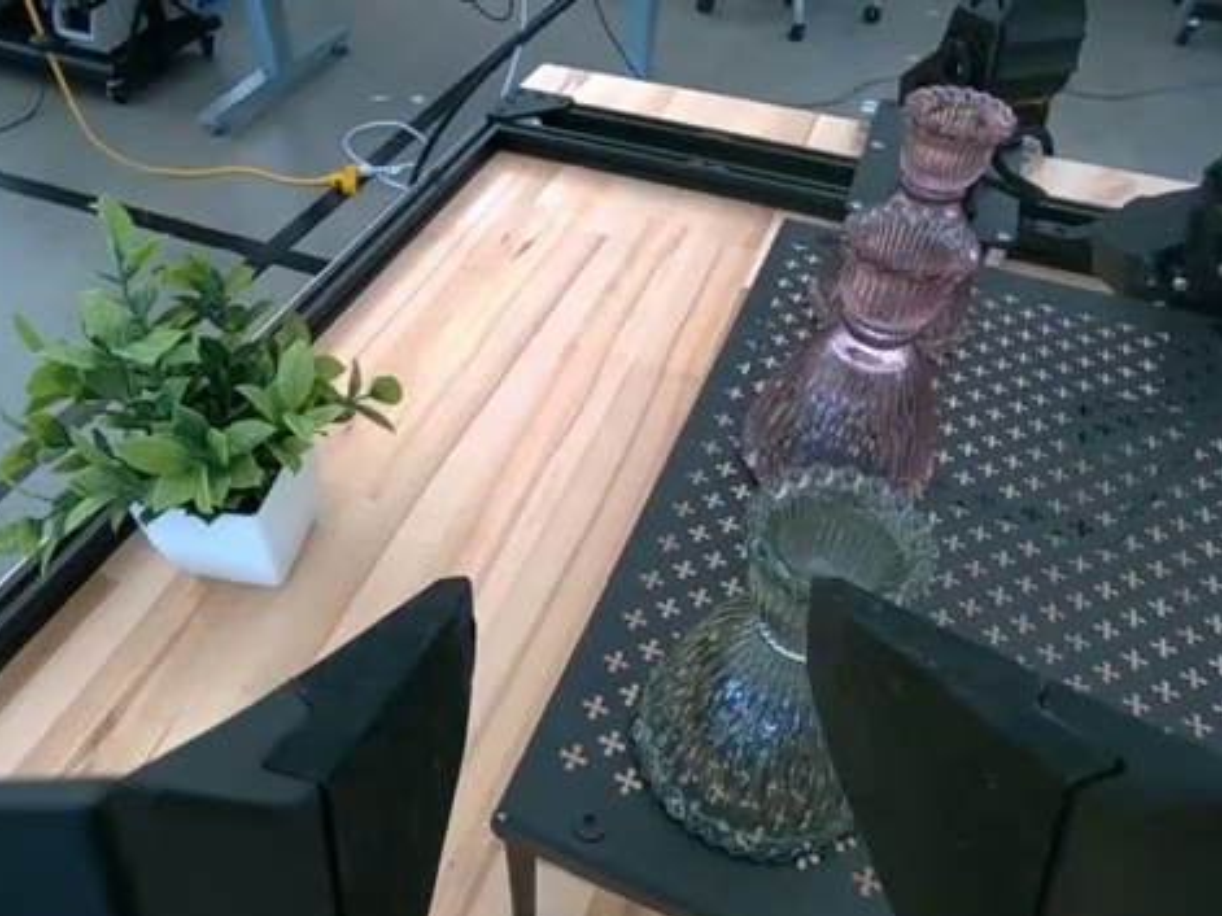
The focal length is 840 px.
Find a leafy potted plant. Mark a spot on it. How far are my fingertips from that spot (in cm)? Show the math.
Where the fingertips would meet: at (648, 621), depth ≈ 11.0 cm
Leafy potted plant: at (203, 400), depth ≈ 35.2 cm
Forward = object depth - fingertip depth = 35.2 - 11.0 = 24.2 cm
Right of the fingertips ≈ -16.4 cm
Down from the fingertips ≈ -5.0 cm
Total distance = sqrt(forward^2 + right^2 + down^2) = sqrt(24.2^2 + (-16.4)^2 + (-5.0)^2) = 29.7 cm
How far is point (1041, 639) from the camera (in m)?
0.26
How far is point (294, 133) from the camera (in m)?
2.71
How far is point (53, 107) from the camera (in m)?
2.81
